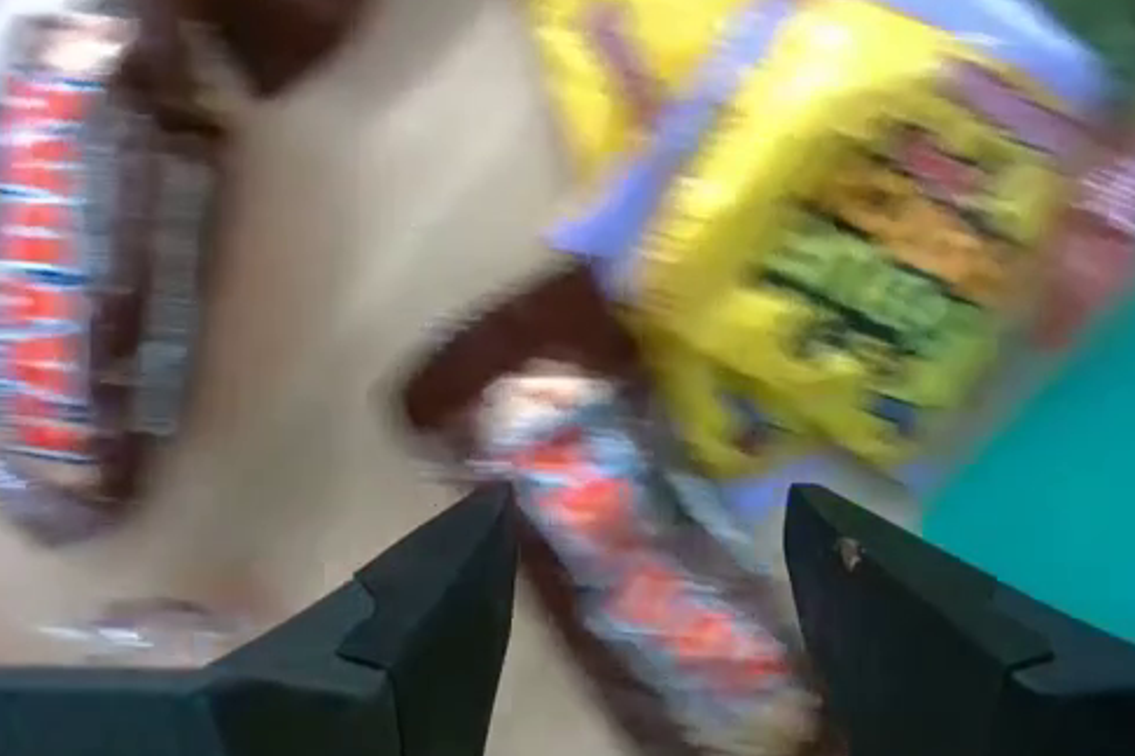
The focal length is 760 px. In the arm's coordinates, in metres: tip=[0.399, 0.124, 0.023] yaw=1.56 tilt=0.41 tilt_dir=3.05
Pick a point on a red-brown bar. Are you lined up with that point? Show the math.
Red-brown bar: pixel (645, 600)
Where the gripper would land: (656, 518)
Gap right in the picture ≈ -0.002 m
Gap up in the picture ≈ -0.012 m
Picture right, in the arm's axes = (cos(yaw), sin(yaw)) = (cos(1.56), sin(1.56)) = (0.011, 1.000)
Picture up, in the arm's axes = (-sin(yaw), cos(yaw)) = (-1.000, 0.011)
Move = gap right * picture right + gap up * picture up = -0.002 * (0.011, 1.000) + (-0.012) * (-1.000, 0.011) = (0.012, -0.002) m
Goal = tip + move = (0.399, 0.124) + (0.012, -0.002) = (0.411, 0.122) m
Length of the move = sqrt(0.012^2 + (-0.002)^2) = 0.012 m
Lined up (within 0.02 m)? 0.012 < 0.02, so yes
